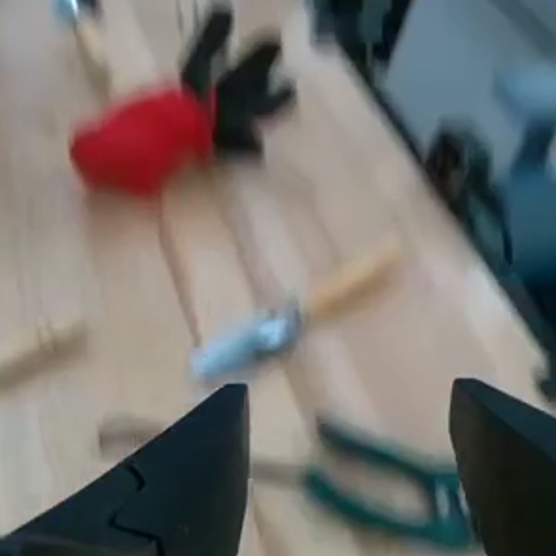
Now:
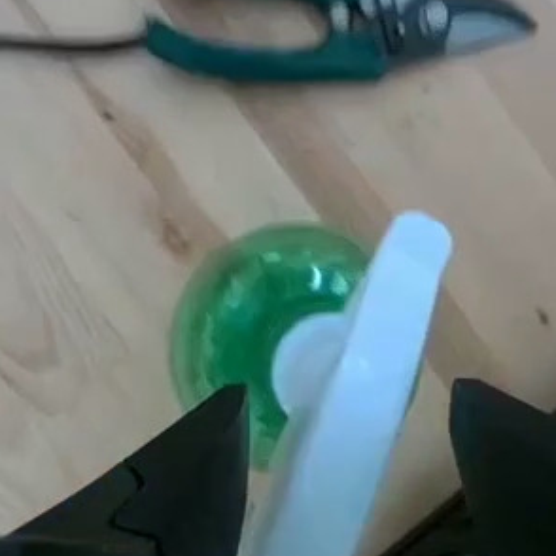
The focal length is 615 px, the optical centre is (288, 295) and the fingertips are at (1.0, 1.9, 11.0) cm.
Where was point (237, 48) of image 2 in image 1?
[366, 505]
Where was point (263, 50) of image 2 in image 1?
[385, 511]
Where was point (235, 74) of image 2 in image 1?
[363, 520]
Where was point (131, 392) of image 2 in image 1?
out of view
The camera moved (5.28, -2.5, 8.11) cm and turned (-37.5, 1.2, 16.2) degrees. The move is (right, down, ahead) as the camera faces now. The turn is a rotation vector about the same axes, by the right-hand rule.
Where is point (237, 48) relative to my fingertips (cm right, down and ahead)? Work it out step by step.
Match in image 1: (366, 505)
Lens distortion: small
Corrected for the turn = (366, 505) rotated by (37.5, -1.2, -16.2) degrees = (350, 64)
Disparity in x = 350 - 237 = 113 px
Pixels from centre = 350 - 288 = 62 px
Depth = (focal length * move right - pixels from centre * move ahead) / disparity = (615 * 5.28 - 62 * 8.11) / 113 = (3247.2 - 502.82) / 113 = 2744.38 / 113 = 24.3 cm
Right of the camera = (x - centre x) * depth / focal length = (237 - 288) * 24.3 / 615 = -2.0 cm
Down from the camera = (y - centre y) * depth / focal length = (48 - 295) * 24.3 / 615 = -9.8 cm
Offset = (right, down, depth) - fingertips = (-2.0, -9.8, 24.3) - (1.0, 1.9, 11.0) = (-3.0, -11.7, 13.3) cm
If I closed now, would that point be between the fingertips? no
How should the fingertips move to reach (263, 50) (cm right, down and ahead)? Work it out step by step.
Match in image 1: (385, 511)
Lens distortion: small
Corrected for the turn = (385, 511) rotated by (37.5, -1.2, -16.2) degrees = (370, 64)
Disparity in x = 370 - 263 = 107 px
Pixels from centre = 370 - 288 = 82 px
Depth = (focal length * move right - pixels from centre * move ahead) / disparity = (615 * 5.28 - 82 * 8.11) / 107 = (3247.2 - 665.02) / 107 = 2582.18 / 107 = 24.1 cm
Right of the camera = (x - centre x) * depth / focal length = (263 - 288) * 24.1 / 615 = -1.0 cm
Down from the camera = (y - centre y) * depth / focal length = (50 - 295) * 24.1 / 615 = -9.6 cm
Offset = (right, down, depth) - fingertips = (-1.0, -9.6, 24.1) - (1.0, 1.9, 11.0) = (-2.0, -11.5, 13.1) cm
If I closed now, would that point be between the fingertips? no
